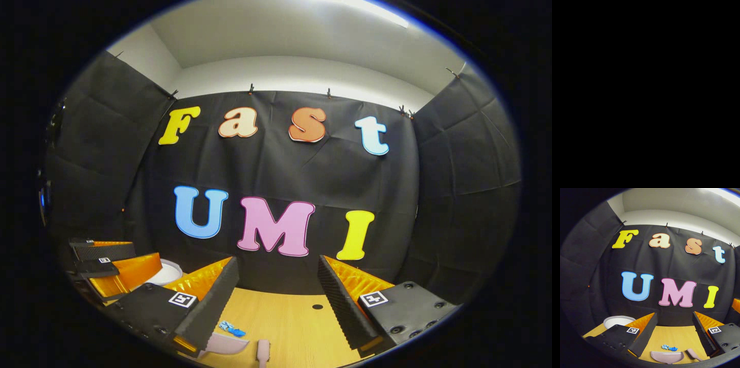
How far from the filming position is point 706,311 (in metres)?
0.56

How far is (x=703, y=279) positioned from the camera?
1.892 ft

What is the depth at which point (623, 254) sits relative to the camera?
687 millimetres

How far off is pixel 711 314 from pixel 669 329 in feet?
1.53

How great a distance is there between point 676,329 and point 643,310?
35.7 centimetres

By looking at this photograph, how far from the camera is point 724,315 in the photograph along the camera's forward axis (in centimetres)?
51.2

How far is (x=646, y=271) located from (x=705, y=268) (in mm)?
517

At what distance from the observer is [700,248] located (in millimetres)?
597

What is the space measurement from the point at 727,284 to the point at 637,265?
0.91m

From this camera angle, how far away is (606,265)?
70.3 centimetres

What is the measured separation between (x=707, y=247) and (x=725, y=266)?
30.4 centimetres

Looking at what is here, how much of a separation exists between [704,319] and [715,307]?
776 millimetres

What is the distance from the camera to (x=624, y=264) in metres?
0.68

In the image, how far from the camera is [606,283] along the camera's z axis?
2.292 ft

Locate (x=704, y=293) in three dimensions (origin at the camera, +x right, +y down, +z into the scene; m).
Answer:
(0.463, 0.155, 0.569)

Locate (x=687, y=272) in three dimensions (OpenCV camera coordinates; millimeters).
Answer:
(305, -56, 600)

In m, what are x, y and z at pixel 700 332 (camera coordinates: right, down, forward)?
(0.053, 0.077, 0.061)

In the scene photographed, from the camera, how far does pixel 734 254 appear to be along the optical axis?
0.53 metres
